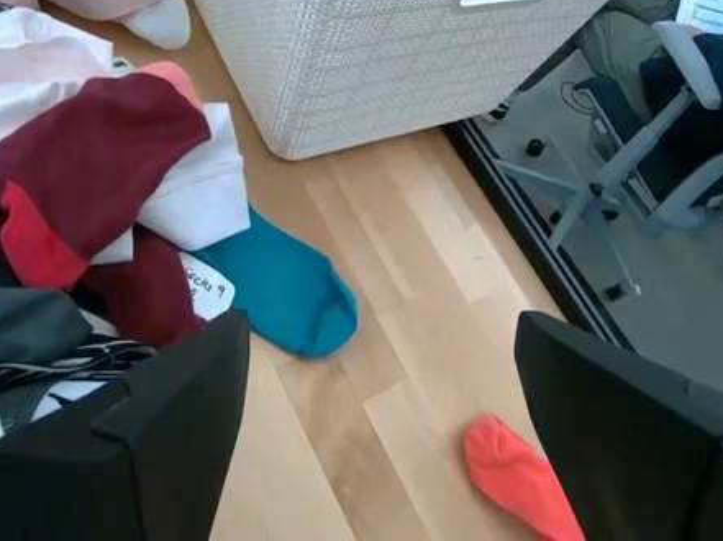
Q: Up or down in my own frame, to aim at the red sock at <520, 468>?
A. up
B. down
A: B
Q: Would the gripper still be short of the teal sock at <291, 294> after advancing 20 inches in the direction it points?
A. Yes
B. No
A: B
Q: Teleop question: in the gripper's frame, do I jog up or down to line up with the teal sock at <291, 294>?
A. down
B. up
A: A
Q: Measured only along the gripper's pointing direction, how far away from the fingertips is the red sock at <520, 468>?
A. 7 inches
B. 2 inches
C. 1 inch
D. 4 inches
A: A
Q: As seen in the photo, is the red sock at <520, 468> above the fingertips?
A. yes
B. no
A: B
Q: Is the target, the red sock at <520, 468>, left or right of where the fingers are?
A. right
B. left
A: A
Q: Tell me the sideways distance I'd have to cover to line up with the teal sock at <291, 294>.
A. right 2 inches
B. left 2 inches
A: B
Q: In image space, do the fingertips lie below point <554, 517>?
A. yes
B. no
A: B
